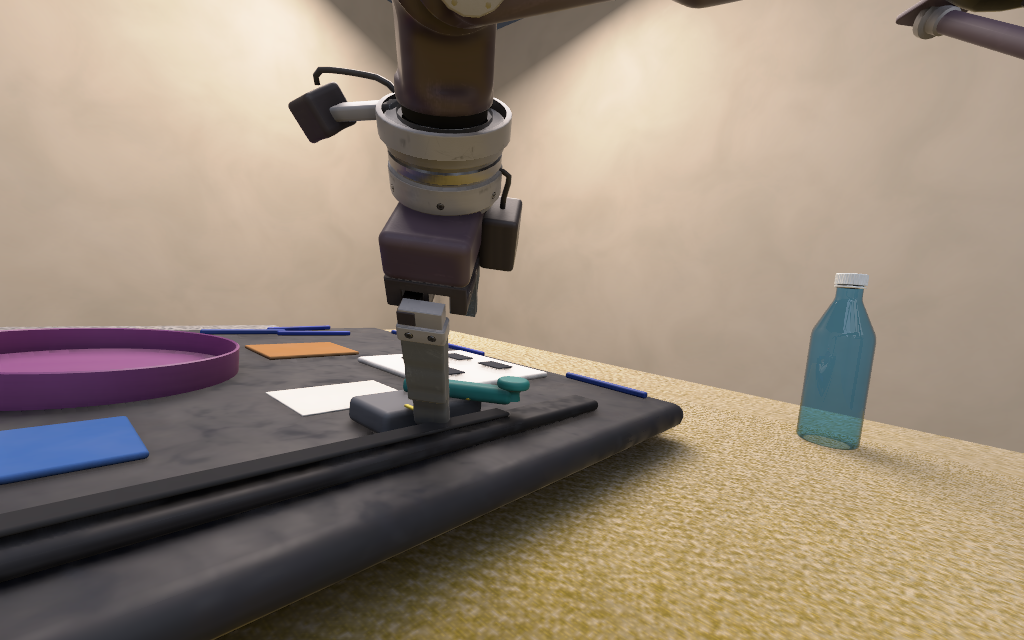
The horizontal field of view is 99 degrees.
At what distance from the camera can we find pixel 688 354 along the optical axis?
79.57 inches

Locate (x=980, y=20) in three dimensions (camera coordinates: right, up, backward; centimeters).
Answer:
(55.0, 35.1, -51.9)

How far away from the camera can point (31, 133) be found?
1.658m

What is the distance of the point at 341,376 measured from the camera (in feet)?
1.628

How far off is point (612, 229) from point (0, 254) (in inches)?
98.71

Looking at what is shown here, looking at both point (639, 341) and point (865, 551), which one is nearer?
point (865, 551)

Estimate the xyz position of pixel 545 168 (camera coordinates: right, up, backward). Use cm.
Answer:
(19.5, 88.0, -256.6)

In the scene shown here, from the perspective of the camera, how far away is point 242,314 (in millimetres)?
2261

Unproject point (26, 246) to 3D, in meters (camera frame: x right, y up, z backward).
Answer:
(-1.849, 0.280, -1.683)

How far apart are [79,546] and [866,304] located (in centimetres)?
204.1

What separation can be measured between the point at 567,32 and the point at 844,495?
2.709 meters

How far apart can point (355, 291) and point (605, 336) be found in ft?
4.999

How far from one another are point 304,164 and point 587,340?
5.915ft

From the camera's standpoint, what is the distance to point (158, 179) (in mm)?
1948

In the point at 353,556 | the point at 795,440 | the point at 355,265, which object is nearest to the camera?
the point at 353,556

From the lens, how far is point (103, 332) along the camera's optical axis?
1.666 feet

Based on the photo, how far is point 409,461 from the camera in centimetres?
27.9

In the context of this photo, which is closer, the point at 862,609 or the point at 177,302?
the point at 862,609

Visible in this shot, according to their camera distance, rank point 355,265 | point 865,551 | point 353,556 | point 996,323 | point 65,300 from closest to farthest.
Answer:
point 353,556 < point 865,551 < point 996,323 < point 65,300 < point 355,265

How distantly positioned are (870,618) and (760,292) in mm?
1804

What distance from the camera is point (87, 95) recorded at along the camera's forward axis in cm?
175.4

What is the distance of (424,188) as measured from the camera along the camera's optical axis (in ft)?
0.744
